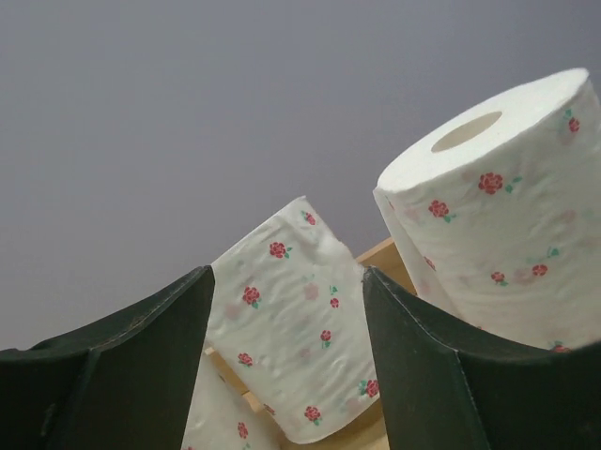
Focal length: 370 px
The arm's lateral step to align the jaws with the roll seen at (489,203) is 0.084 m right.
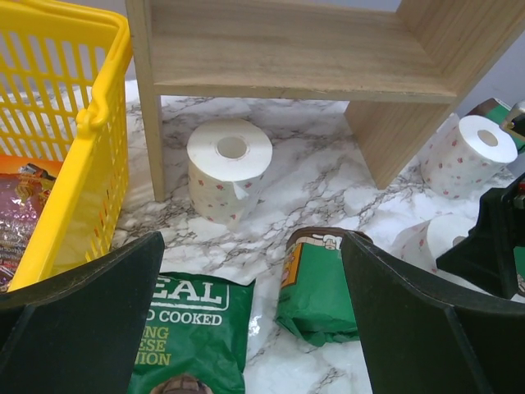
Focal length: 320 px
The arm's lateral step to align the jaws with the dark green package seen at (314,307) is 0.060 m right.
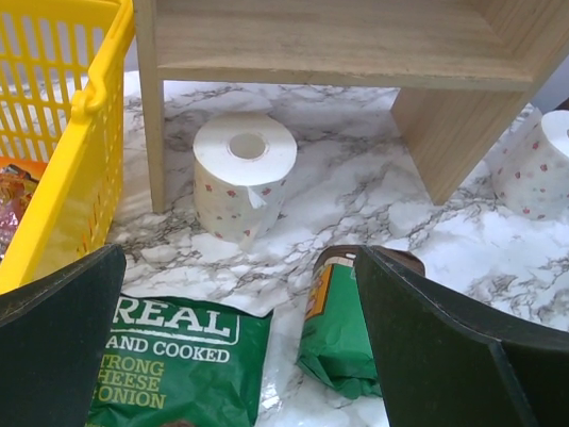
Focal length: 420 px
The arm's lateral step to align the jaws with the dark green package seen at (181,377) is 0.060 m left.
